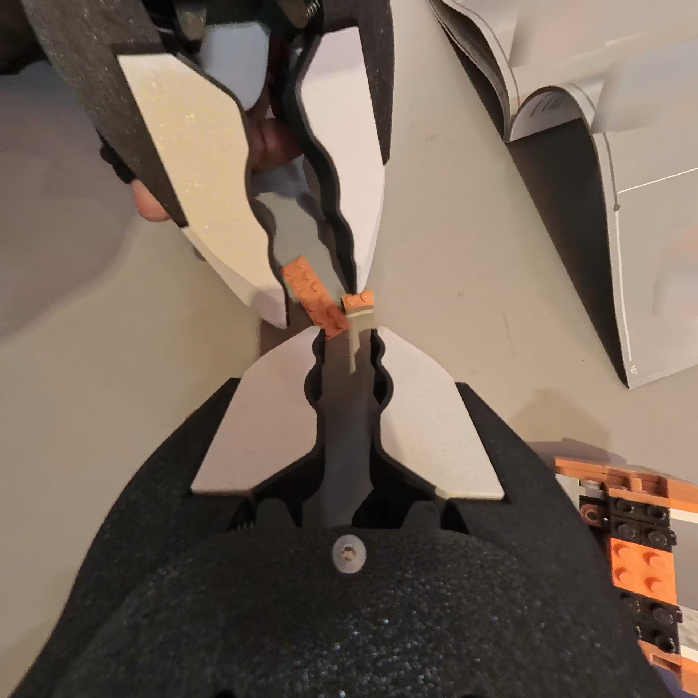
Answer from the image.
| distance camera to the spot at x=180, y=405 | 15cm |
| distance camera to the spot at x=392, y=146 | 18cm |
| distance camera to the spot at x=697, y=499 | 10cm |
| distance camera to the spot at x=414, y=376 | 10cm |
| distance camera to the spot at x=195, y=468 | 7cm |
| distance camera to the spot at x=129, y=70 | 8cm |
